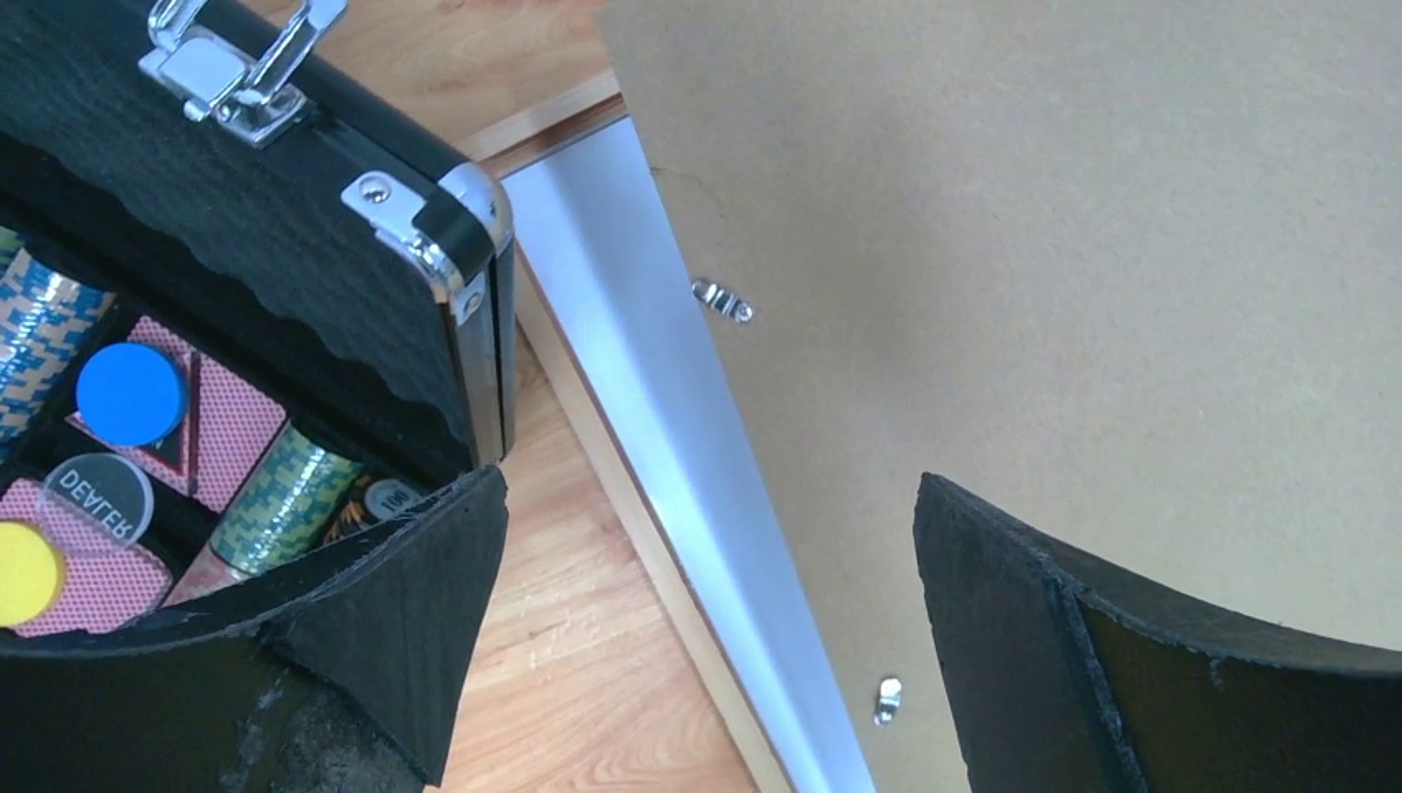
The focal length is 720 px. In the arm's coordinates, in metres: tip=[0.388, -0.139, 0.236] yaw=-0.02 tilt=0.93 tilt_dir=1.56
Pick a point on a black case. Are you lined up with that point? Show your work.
Black case: pixel (308, 243)
Going straight down, the gripper lands at: (710, 453)
Offset right in the image ≈ -0.127 m
Offset up in the image ≈ 0.069 m
Image right, in the arm's axes = (cos(yaw), sin(yaw)) = (cos(-0.02), sin(-0.02)) = (1.000, -0.020)
Image up, in the arm's axes = (-sin(yaw), cos(yaw)) = (0.020, 1.000)
Move = offset right × image right + offset up × image up = -0.127 × (1.000, -0.020) + 0.069 × (0.020, 1.000) = (-0.126, 0.072) m
New position = tip + move = (0.388, -0.139) + (-0.126, 0.072) = (0.262, -0.067) m
Length of the move = √((-0.126)² + 0.072²) = 0.145 m
Lined up (within 0.02 m)? 0.145 ≥ 0.02, so no
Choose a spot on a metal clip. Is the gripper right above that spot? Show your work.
Metal clip: pixel (230, 86)
Going straight down, the gripper lands at: (710, 453)
Offset right in the image ≈ -0.094 m
Offset up in the image ≈ 0.078 m
Image right, in the arm's axes = (cos(yaw), sin(yaw)) = (cos(-0.02), sin(-0.02)) = (1.000, -0.020)
Image up, in the arm's axes = (-sin(yaw), cos(yaw)) = (0.020, 1.000)
Move = offset right × image right + offset up × image up = -0.094 × (1.000, -0.020) + 0.078 × (0.020, 1.000) = (-0.092, 0.080) m
New position = tip + move = (0.388, -0.139) + (-0.092, 0.080) = (0.296, -0.059) m
Length of the move = √((-0.092)² + 0.080²) = 0.122 m
Lined up (within 0.02 m)? 0.122 ≥ 0.02, so no
